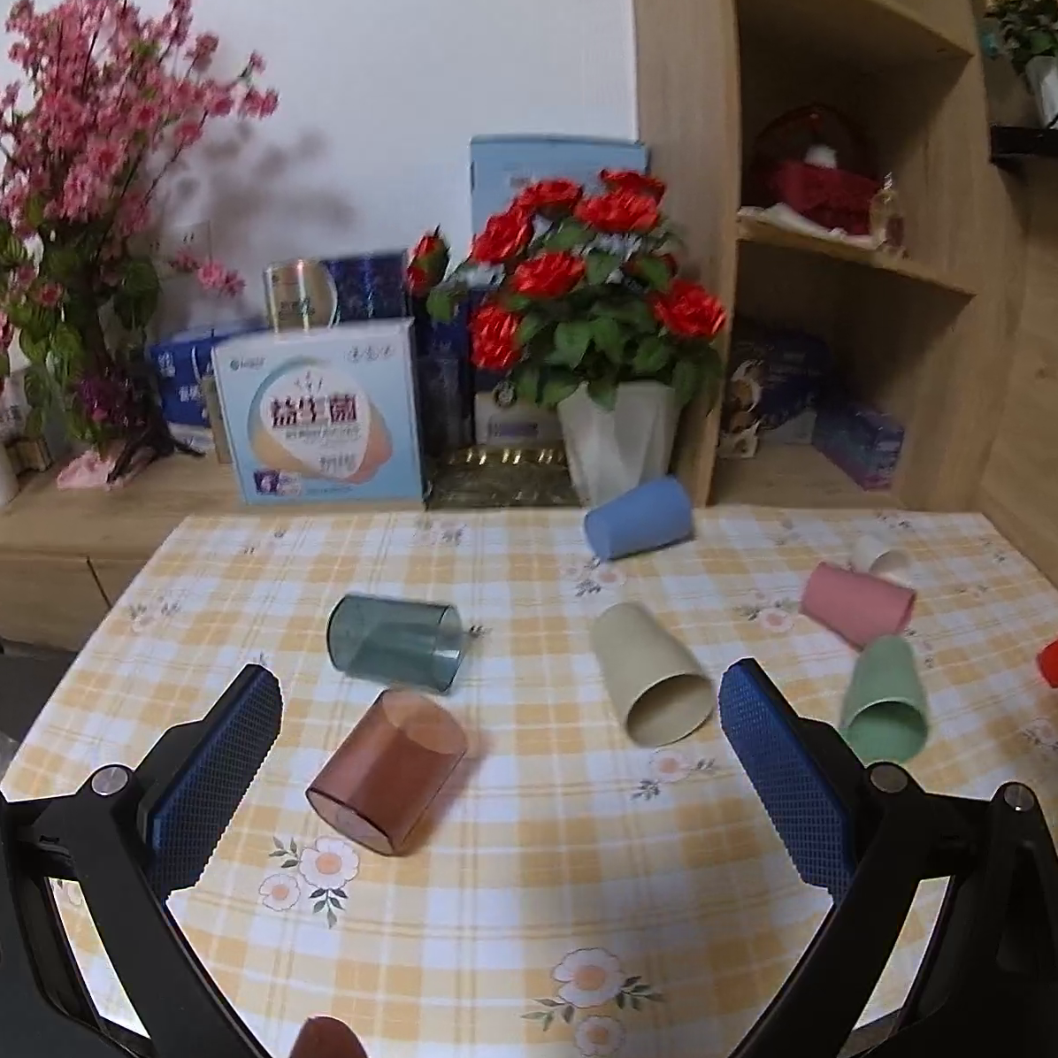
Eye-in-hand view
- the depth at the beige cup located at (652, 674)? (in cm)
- Approximately 34.1 cm.
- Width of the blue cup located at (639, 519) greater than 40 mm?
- Yes
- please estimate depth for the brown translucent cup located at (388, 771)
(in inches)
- Somewhere near 11.4 in.
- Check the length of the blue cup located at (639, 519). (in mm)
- close to 122 mm
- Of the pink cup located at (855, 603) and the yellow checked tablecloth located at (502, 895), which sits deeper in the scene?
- The farther one is the pink cup.
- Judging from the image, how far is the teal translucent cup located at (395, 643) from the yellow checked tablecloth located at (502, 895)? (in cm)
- Around 19.5 cm.
